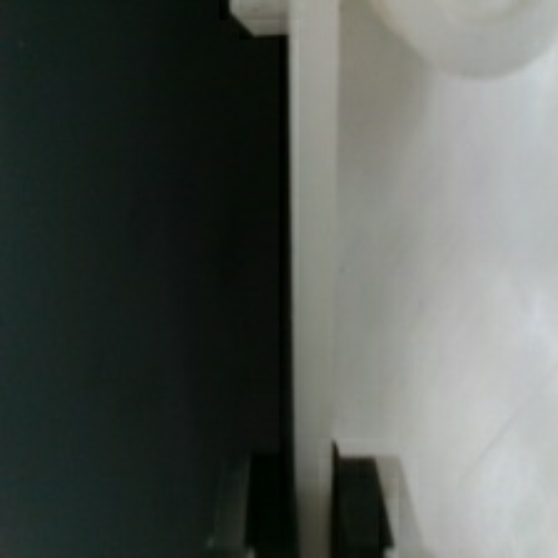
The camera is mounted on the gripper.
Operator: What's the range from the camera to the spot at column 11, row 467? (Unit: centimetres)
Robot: 13.6 cm.
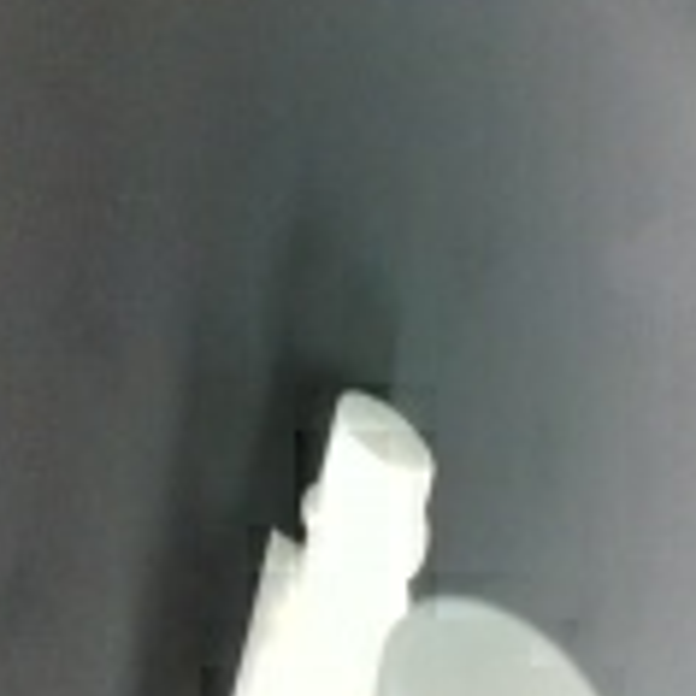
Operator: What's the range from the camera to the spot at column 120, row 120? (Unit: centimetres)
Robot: 18.4 cm.
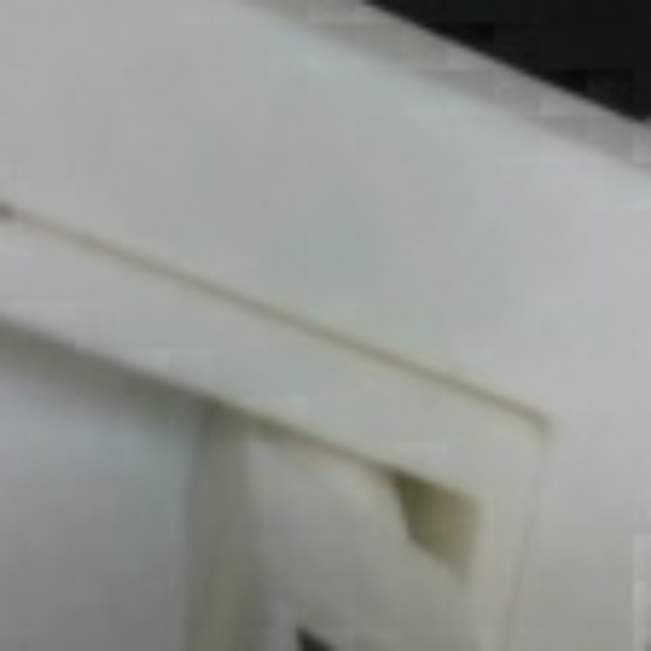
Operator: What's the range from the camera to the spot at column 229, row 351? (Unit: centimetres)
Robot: 11.2 cm.
